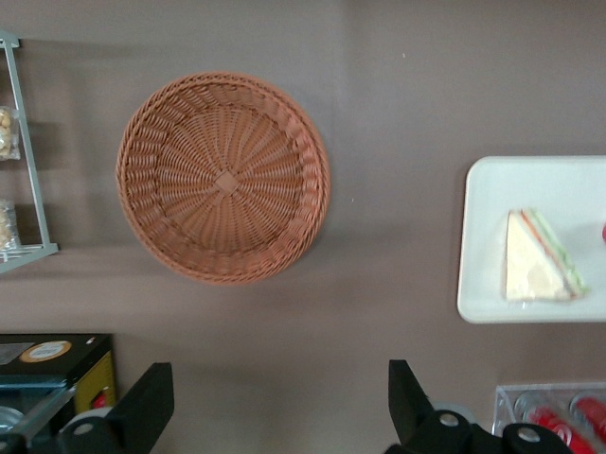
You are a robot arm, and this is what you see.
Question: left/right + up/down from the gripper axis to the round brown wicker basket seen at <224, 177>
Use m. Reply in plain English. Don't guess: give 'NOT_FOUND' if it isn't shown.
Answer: Just 0.107 metres to the left and 0.069 metres up.

